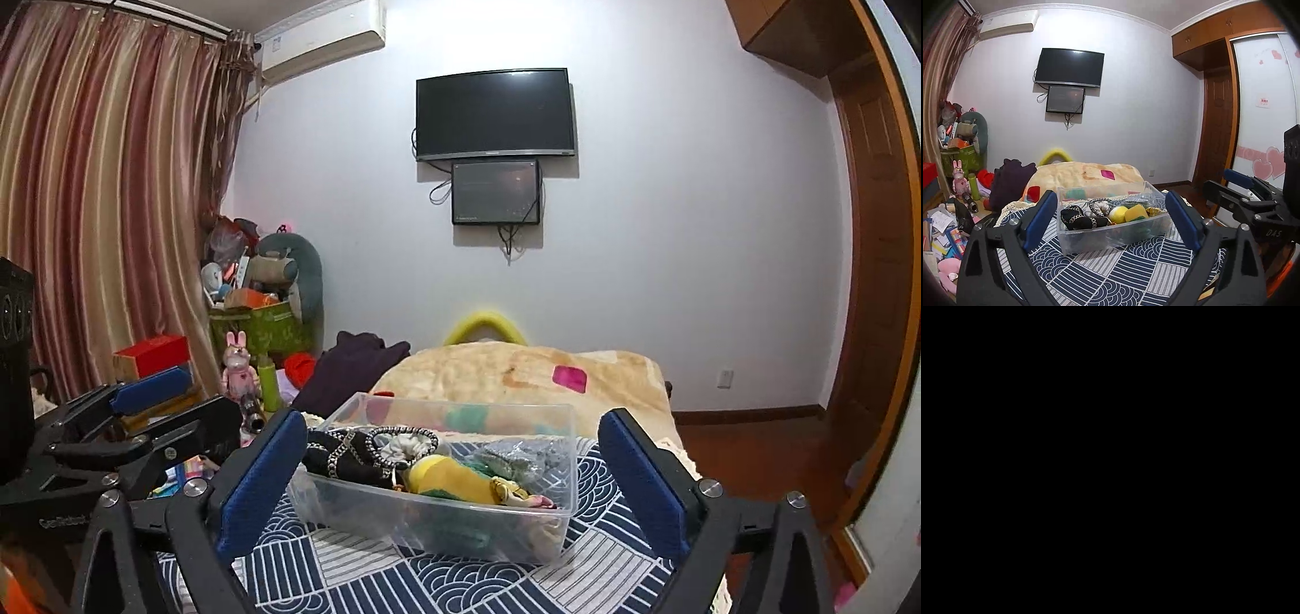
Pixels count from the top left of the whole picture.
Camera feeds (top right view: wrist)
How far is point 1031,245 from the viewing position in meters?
0.06

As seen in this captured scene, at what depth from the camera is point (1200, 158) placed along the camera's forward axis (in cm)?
208.2

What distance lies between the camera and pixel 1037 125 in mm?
1415

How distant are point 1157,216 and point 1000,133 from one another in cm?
172.1

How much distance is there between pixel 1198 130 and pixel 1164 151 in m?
0.80

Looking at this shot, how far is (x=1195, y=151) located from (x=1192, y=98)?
907mm

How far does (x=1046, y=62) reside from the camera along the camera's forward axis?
1.22 meters

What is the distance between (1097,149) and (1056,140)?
48.1 cm

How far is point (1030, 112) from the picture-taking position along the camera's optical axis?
53.34 inches

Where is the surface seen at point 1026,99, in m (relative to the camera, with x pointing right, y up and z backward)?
(-0.932, 0.581, -1.306)

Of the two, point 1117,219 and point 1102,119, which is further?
point 1102,119

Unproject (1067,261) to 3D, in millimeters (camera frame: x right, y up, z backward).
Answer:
(-85, -208, -211)

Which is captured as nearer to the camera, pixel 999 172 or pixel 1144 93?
pixel 999 172

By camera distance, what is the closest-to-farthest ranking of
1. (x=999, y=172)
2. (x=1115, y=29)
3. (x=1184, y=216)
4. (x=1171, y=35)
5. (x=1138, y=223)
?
(x=1184, y=216)
(x=1138, y=223)
(x=999, y=172)
(x=1115, y=29)
(x=1171, y=35)

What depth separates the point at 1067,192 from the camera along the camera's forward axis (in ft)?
1.16

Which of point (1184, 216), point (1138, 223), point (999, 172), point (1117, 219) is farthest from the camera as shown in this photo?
point (999, 172)

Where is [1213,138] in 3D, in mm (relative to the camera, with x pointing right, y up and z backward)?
(1572, 230, -1833)

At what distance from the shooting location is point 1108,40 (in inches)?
55.40

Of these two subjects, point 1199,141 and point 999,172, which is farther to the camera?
point 1199,141

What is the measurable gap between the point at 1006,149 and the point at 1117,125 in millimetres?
1366

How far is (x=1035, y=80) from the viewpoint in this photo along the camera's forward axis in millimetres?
1241

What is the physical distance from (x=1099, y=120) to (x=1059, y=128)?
0.47 m

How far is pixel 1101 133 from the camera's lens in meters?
1.66
